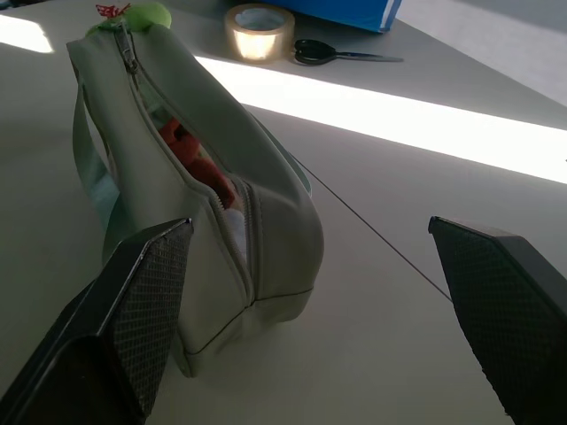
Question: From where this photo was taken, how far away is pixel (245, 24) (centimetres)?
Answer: Around 49.5 cm.

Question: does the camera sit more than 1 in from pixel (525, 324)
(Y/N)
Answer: Y

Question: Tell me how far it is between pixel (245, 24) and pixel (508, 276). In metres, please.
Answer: Somewhere around 0.519 m.

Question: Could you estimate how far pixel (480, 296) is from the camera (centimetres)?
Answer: Around 7.7 cm.

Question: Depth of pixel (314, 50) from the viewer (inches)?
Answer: Roughly 20.0 in from the viewpoint.

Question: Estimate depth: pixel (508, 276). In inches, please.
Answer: Pixel (508, 276) sits about 2.7 in away.

